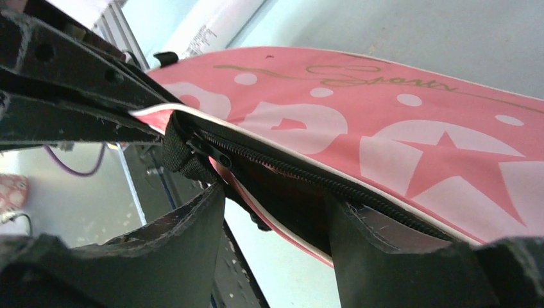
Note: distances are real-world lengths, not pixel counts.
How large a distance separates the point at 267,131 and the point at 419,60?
0.201 m

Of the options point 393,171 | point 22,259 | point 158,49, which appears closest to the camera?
point 22,259

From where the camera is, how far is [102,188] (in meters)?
0.496

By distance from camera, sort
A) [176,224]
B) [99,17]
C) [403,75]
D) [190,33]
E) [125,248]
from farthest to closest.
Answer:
[99,17] → [190,33] → [403,75] → [176,224] → [125,248]

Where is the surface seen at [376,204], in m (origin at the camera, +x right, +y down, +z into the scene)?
(0.042, 0.021, 0.114)

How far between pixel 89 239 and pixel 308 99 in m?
0.491

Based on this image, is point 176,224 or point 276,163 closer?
point 176,224

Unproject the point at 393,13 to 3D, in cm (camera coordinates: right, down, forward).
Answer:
(13.0, -15.4, 29.9)

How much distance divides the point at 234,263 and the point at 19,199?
1.988 ft

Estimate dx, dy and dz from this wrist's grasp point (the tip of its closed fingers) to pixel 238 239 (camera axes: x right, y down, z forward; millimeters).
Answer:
(-43, 86, 190)

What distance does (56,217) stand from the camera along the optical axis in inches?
22.05

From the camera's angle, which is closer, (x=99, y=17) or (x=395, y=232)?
(x=395, y=232)

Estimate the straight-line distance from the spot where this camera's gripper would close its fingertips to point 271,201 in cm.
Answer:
1.1

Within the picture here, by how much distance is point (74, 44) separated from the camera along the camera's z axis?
11.8 centimetres

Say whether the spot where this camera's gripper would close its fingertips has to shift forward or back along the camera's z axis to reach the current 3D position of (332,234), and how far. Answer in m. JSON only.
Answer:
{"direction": "back", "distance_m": 0.024}

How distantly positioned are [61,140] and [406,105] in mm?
210

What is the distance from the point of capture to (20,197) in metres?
0.624

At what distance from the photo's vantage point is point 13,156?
2.384ft

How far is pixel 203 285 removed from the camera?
0.104 m

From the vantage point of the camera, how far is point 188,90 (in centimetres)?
22.6

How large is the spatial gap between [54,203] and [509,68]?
0.767 meters

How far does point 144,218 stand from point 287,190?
0.360m

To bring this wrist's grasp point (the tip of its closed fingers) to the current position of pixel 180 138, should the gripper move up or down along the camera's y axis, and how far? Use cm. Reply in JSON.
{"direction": "up", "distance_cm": 2.6}

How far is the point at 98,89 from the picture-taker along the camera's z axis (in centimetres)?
13.4

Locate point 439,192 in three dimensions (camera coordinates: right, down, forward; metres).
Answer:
(0.079, 0.018, 0.132)

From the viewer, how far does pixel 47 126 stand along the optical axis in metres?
0.122

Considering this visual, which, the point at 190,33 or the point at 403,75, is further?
the point at 190,33
